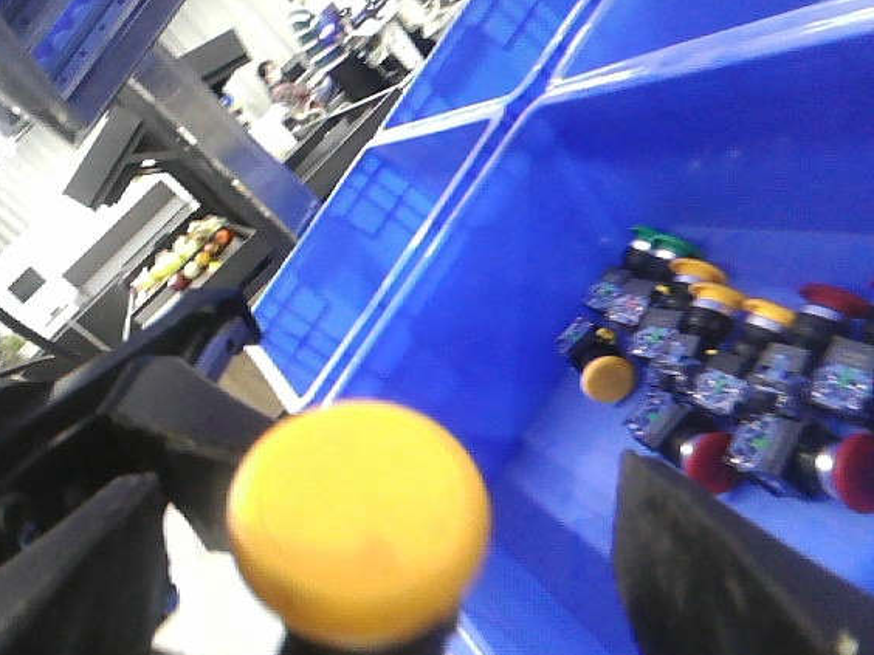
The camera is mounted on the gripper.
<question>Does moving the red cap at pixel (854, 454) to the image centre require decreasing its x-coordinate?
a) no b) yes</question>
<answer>b</answer>
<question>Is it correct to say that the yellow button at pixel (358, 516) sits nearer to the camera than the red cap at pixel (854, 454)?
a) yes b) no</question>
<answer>a</answer>
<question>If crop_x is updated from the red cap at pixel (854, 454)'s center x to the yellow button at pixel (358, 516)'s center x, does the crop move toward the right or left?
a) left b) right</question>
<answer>a</answer>
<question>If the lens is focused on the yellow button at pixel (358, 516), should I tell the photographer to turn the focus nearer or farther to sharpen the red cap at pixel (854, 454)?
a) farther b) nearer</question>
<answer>a</answer>
